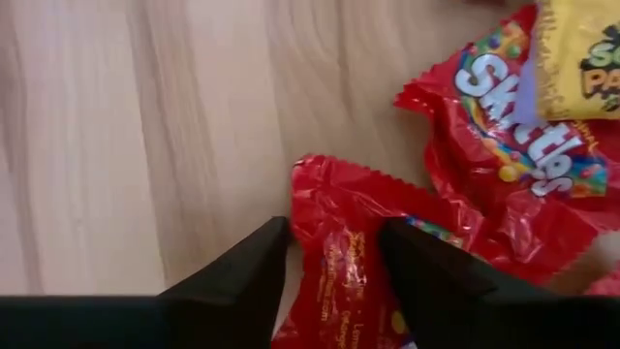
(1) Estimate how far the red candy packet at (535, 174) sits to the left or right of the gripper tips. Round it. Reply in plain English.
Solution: With respect to the gripper tips, the lateral displacement of the red candy packet at (535, 174) is 2in right.
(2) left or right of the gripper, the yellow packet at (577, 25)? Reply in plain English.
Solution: Relative to the end effector, the yellow packet at (577, 25) falls on the right.
